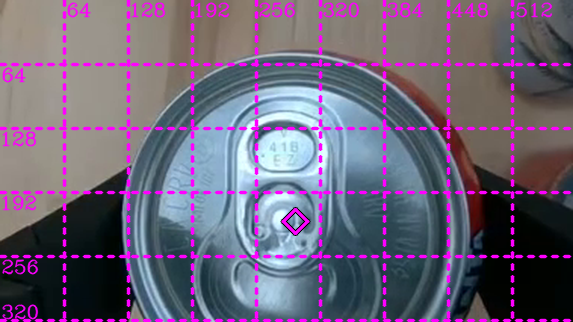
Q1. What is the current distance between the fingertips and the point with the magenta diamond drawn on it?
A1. 1.3in

